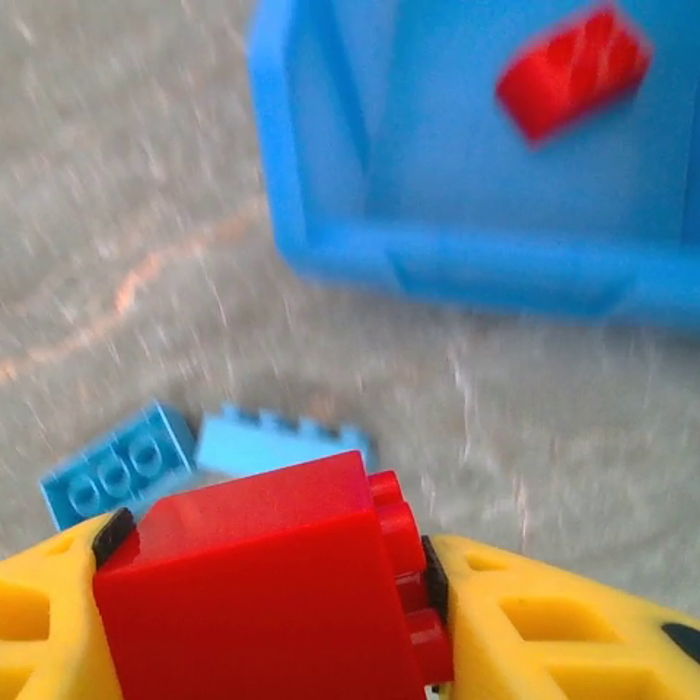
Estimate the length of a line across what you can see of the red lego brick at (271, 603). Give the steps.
Real span ≈ 3.3 cm
Edge pixels: (109, 643), (394, 574)
Span in pixels = √((394 − 109)² + (643 − 574)²) = 293 px
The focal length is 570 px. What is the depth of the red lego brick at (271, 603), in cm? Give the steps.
Depth = focal length × real span / span in pixels = 570 × 3.3 / 293 = 6.4 cm
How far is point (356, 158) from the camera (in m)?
0.235
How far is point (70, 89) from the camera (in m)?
0.318
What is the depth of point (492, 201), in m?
0.237
